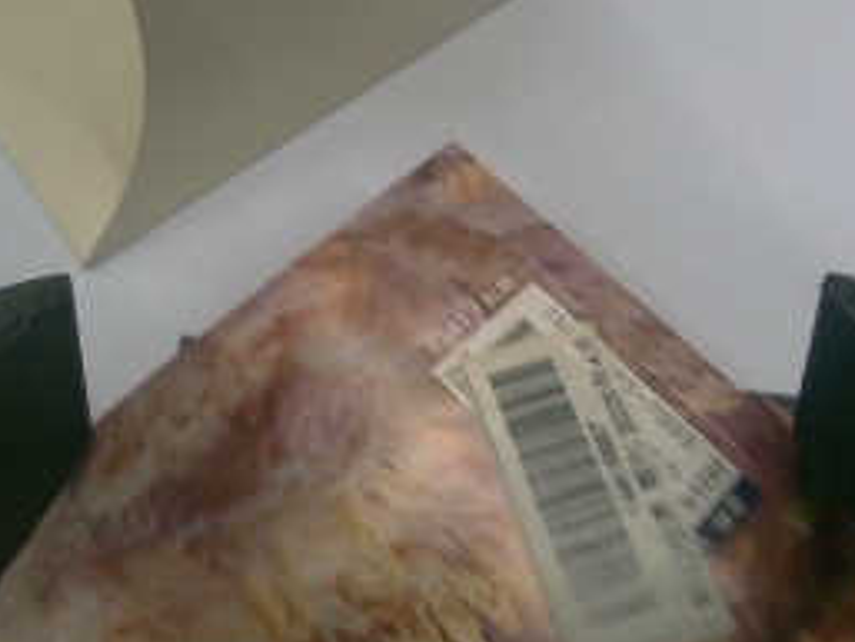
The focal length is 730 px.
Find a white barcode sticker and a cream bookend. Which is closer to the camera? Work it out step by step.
White barcode sticker: pixel (580, 474), depth: about 9.1 cm
Cream bookend: pixel (317, 8), depth: about 12.9 cm
Compare the depths: 9.1 < 12.9
Answer: white barcode sticker
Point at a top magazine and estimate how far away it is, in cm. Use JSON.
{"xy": [367, 470], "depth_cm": 9.1}
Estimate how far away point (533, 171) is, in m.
0.15
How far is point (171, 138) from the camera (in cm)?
12.7
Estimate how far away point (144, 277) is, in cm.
14.0
